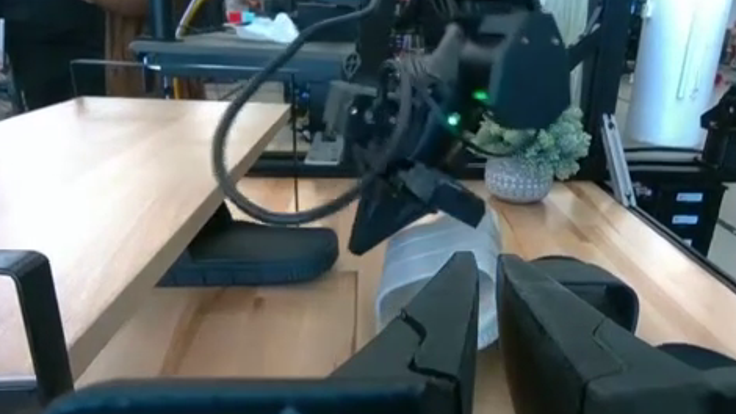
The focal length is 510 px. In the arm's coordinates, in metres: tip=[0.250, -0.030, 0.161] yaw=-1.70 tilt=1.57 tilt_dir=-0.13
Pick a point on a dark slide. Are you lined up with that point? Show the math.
Dark slide: at (249, 257)
Spot straight below the gripper: below the image
Offset right in the image ≈ -0.161 m
Offset up in the image ≈ 0.279 m
Image right, in the arm's axes = (cos(yaw), sin(yaw)) = (cos(-1.70), sin(-1.70)) = (-0.129, -0.992)
Image up, in the arm's axes = (-sin(yaw), cos(yaw)) = (0.992, -0.129)
Move = offset right × image right + offset up × image up = -0.161 × (-0.129, -0.992) + 0.279 × (0.992, -0.129) = (0.298, 0.124) m
New position = tip + move = (0.250, -0.030) + (0.298, 0.124) = (0.548, 0.094) m
Length of the move = √(0.298² + 0.124²) = 0.323 m
Lined up (within 0.02 m)? 0.323 ≥ 0.02, so no
